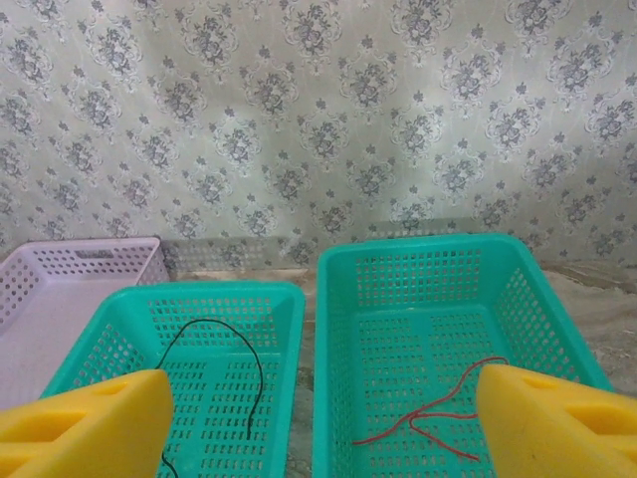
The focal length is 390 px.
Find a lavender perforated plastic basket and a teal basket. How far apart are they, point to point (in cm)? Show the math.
Lavender perforated plastic basket: at (54, 283), depth: about 67.7 cm
Teal basket: at (412, 311), depth: about 55.0 cm
Offset in the image plane: about 59.9 cm
Depth offset = 67.7 - 55.0 = 12.7 cm
Distance = sqrt(offset in the image plane^2 + depth offset^2) = sqrt(59.9^2 + 12.7^2) = 61.2 cm
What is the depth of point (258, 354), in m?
0.52
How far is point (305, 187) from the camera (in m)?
0.55
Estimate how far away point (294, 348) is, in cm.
40.4
